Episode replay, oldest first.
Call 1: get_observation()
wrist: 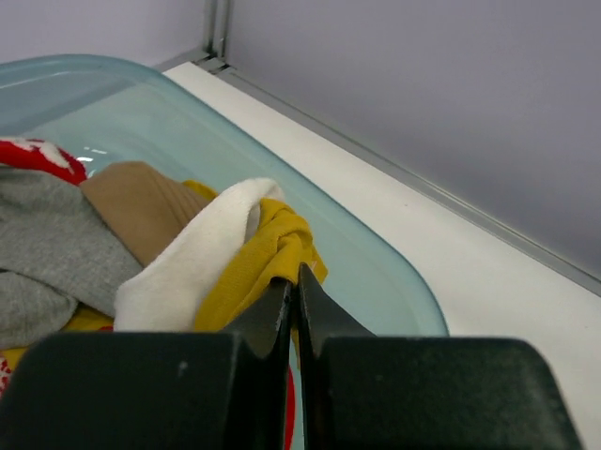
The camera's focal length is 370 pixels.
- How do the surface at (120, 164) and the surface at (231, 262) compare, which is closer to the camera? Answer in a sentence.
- Of the surface at (231, 262) and the surface at (120, 164), the one nearer the lens is the surface at (231, 262).
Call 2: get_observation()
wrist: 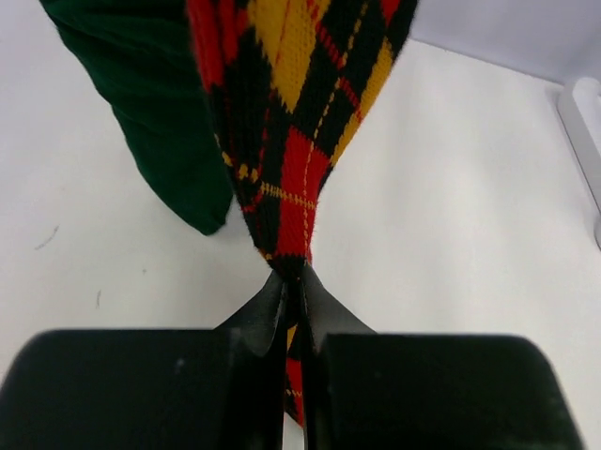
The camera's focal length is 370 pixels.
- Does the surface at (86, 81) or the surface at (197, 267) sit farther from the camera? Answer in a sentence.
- In this photo, of the surface at (86, 81) and the surface at (197, 267), the more distant one is the surface at (86, 81).
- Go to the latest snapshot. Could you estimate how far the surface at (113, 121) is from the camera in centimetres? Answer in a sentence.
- From where the picture was taken, the surface at (113, 121) is about 28.1 cm away.
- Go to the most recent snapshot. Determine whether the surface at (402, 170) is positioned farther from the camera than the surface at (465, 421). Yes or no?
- yes
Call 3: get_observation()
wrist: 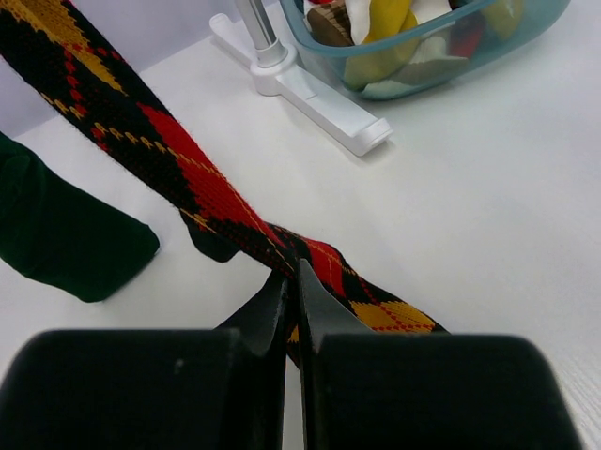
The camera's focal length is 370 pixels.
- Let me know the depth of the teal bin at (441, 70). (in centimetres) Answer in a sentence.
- The teal bin at (441, 70) is at a depth of 29.8 cm.
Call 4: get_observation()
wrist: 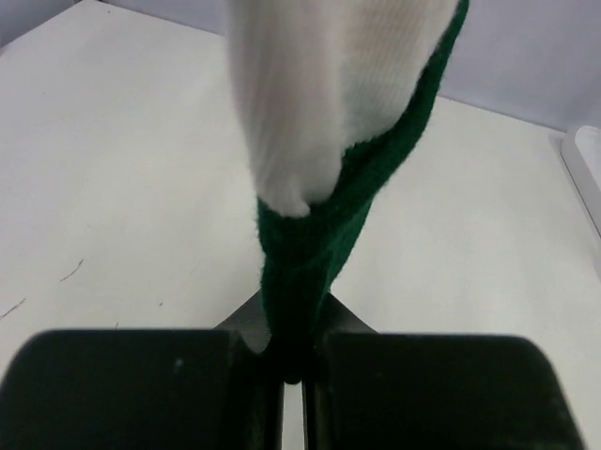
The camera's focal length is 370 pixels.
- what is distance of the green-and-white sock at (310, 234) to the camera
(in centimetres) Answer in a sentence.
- In camera coordinates, the green-and-white sock at (310, 234) has a depth of 6.4 cm.
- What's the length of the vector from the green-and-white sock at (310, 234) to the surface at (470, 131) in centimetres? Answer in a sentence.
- From the green-and-white sock at (310, 234) to the surface at (470, 131) it is 39.1 cm.
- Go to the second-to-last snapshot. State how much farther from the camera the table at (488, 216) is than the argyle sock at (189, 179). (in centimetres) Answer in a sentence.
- The table at (488, 216) is farther from the camera than the argyle sock at (189, 179) by 13.3 cm.
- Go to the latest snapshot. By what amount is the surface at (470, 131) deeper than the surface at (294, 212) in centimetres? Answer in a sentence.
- From the camera, the surface at (470, 131) is more distant than the surface at (294, 212) by 33.3 cm.
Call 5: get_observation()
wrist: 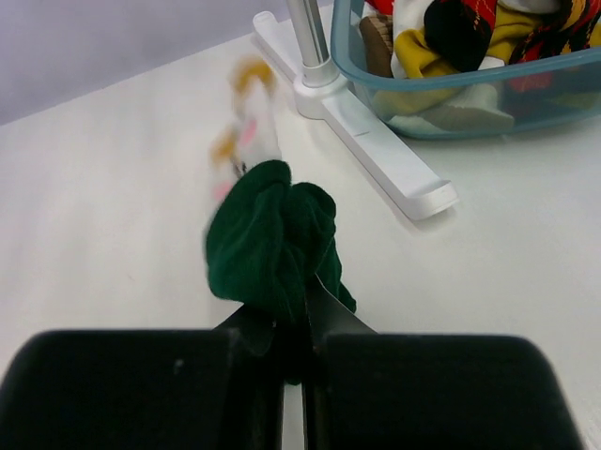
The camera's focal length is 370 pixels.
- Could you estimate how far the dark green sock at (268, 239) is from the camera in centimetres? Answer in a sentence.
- Along the camera's viewing axis, the dark green sock at (268, 239) is 10.2 cm out.
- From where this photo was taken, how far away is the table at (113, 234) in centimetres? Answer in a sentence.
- From the look of it, the table at (113, 234) is 31.8 cm from the camera.
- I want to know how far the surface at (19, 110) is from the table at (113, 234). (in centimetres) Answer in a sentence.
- distance from the surface at (19, 110) to the table at (113, 234) is roughly 34.8 cm
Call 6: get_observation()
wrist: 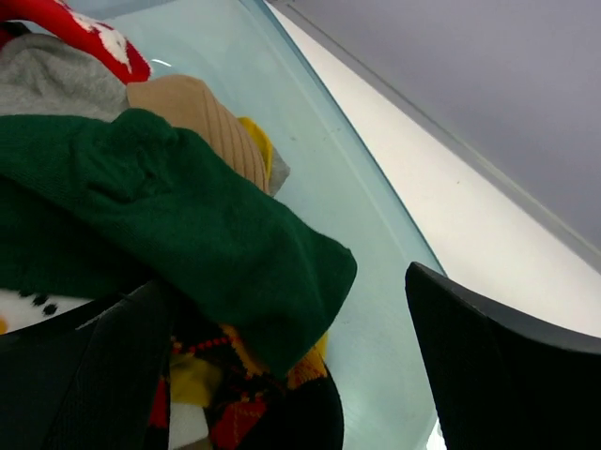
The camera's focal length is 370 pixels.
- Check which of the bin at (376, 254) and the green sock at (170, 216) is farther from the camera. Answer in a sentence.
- Between the bin at (376, 254) and the green sock at (170, 216), the one lying at greater depth is the bin.
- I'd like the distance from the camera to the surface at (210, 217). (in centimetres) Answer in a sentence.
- The surface at (210, 217) lies at roughly 13.5 cm from the camera.
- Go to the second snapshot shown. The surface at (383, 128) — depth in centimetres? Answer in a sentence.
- Measured from the camera, the surface at (383, 128) is 32.2 cm away.
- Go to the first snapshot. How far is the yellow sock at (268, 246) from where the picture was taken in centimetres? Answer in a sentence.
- Relative to the camera, the yellow sock at (268, 246) sits at a depth of 13.3 cm.
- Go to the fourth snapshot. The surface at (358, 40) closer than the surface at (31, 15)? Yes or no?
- yes
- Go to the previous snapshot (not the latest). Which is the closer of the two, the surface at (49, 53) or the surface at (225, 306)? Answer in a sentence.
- Checking the surface at (49, 53) against the surface at (225, 306), the one with less depth is the surface at (225, 306).
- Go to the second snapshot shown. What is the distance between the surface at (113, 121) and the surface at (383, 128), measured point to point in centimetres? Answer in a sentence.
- The surface at (113, 121) and the surface at (383, 128) sit about 22.0 cm from each other.
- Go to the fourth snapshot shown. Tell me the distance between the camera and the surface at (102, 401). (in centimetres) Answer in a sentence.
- The surface at (102, 401) appears at a camera distance of 3.1 cm.
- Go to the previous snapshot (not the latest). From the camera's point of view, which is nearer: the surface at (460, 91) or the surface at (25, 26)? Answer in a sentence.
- Between the surface at (460, 91) and the surface at (25, 26), the one that comes first in depth is the surface at (460, 91).
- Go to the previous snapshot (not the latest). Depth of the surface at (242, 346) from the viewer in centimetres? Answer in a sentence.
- The z-distance from the camera to the surface at (242, 346) is 4.2 cm.
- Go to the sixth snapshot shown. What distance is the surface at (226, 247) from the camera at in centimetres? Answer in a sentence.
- The estimated depth of the surface at (226, 247) from the camera is 13.1 cm.
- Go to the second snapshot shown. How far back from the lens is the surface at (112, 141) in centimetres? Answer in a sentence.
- The surface at (112, 141) lies at roughly 27.1 cm from the camera.
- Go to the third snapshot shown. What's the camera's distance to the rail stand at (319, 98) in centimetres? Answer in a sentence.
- The depth of the rail stand at (319, 98) is 33.8 cm.
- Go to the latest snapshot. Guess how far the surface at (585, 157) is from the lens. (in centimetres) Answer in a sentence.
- The estimated depth of the surface at (585, 157) from the camera is 40.8 cm.
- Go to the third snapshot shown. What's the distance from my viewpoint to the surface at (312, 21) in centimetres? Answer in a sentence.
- The surface at (312, 21) has a depth from the camera of 36.2 cm.
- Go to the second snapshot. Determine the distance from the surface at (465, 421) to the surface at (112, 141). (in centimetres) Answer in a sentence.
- The vector from the surface at (465, 421) to the surface at (112, 141) has a length of 29.6 cm.
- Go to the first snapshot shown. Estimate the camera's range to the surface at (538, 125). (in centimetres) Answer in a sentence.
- The estimated depth of the surface at (538, 125) from the camera is 42.7 cm.
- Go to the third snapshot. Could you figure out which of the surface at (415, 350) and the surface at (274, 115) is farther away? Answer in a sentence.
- As for the surface at (415, 350) and the surface at (274, 115), the farther away is the surface at (274, 115).
